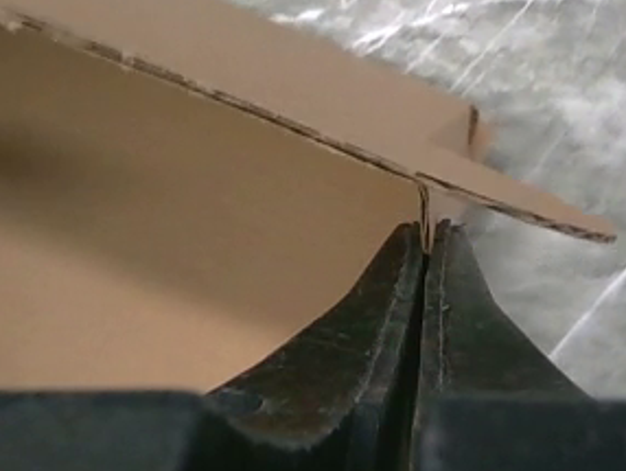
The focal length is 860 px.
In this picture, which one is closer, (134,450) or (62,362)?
(134,450)

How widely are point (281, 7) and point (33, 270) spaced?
0.11 meters

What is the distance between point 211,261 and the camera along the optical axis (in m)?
0.27

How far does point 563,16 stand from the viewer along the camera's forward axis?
0.890 feet

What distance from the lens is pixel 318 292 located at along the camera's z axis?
0.864 feet

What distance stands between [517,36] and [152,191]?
126 millimetres

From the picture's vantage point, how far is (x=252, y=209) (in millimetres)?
269

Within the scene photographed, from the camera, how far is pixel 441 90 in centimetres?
26.6

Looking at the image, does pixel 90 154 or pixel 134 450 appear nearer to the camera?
pixel 134 450

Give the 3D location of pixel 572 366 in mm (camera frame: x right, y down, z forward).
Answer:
(76, 39, 251)

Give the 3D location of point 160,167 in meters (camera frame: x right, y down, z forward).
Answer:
(-0.046, -0.021, 0.274)

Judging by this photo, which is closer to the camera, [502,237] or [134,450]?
[134,450]

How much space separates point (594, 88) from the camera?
10.45 inches

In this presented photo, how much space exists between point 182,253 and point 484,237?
9.1cm

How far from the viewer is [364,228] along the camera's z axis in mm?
263

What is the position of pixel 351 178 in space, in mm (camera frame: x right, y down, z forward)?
(12, -18, 265)

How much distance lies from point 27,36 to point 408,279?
211 millimetres

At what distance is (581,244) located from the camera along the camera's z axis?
0.26m

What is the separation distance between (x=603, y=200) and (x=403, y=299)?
0.562 feet

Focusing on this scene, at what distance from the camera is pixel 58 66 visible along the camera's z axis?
11.13 inches

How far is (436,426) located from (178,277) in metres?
0.24
